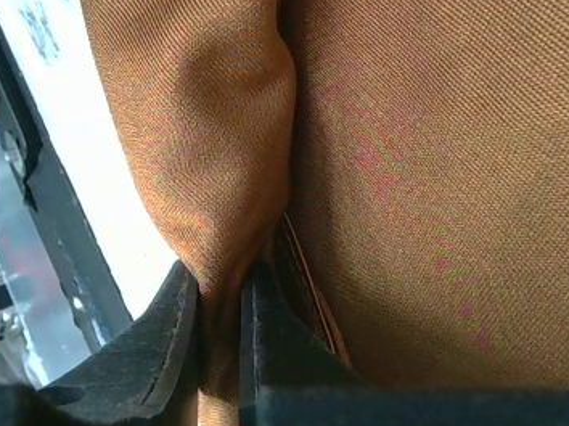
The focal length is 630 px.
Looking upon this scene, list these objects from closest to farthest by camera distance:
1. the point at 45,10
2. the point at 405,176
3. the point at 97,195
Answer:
the point at 405,176 < the point at 45,10 < the point at 97,195

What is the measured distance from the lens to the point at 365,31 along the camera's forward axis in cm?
10.4

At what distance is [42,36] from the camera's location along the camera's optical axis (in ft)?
0.871

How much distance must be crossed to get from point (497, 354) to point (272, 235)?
0.192ft

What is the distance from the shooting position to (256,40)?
0.109m

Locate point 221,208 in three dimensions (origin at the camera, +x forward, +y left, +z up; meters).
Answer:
(0.119, 0.012, 0.001)

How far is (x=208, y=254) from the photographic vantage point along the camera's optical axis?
0.123 m

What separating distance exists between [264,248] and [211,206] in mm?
22

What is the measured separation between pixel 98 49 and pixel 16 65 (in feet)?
0.823

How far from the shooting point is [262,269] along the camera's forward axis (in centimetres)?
13.3

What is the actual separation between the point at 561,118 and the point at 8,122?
34.6 cm

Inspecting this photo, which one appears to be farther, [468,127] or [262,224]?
[262,224]

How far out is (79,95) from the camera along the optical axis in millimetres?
251

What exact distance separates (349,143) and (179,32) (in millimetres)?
37

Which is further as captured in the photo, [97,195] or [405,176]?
[97,195]

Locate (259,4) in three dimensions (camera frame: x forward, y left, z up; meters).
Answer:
(0.105, 0.004, 0.035)

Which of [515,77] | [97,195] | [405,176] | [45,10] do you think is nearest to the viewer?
[515,77]

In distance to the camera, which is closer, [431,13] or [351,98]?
[431,13]

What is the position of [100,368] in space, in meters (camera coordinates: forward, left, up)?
(0.084, 0.025, -0.021)

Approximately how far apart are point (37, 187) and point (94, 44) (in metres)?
0.304

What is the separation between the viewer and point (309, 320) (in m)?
0.145

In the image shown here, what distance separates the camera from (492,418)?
0.110 feet

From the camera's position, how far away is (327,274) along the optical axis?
0.457 feet
